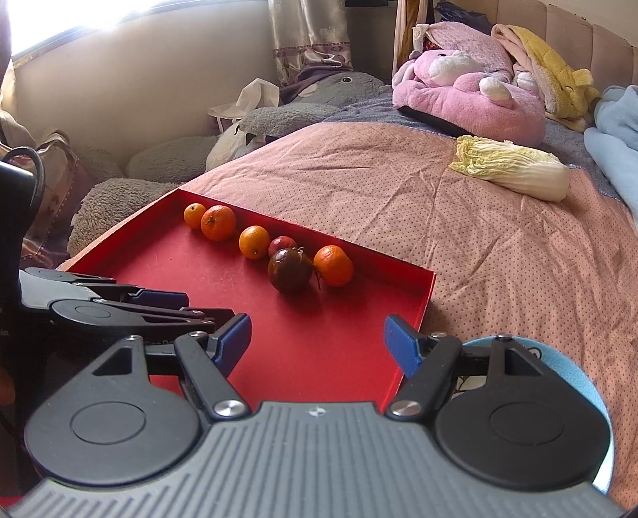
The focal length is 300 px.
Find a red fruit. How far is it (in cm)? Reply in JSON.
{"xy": [281, 244], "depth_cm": 28.6}
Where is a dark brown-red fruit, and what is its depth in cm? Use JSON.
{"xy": [290, 270], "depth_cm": 25.7}
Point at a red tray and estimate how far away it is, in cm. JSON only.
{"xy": [223, 287], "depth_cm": 28.1}
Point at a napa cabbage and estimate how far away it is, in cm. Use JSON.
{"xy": [514, 167], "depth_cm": 37.4}
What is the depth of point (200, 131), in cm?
124.8
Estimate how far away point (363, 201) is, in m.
0.388
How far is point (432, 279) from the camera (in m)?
0.244
